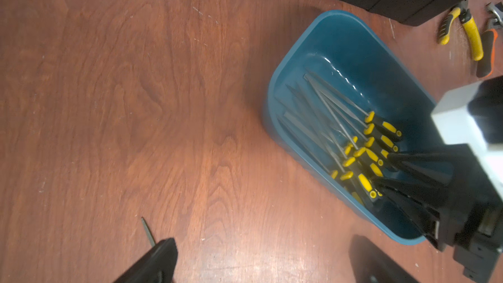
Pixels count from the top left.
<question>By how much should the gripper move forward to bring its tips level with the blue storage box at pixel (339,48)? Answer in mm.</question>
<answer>That'd be 211 millimetres.</answer>
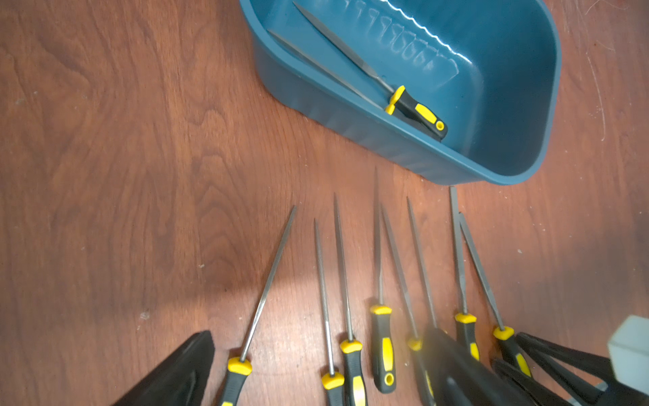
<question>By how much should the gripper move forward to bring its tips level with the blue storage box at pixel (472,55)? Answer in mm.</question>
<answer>That'd be 216 millimetres.</answer>
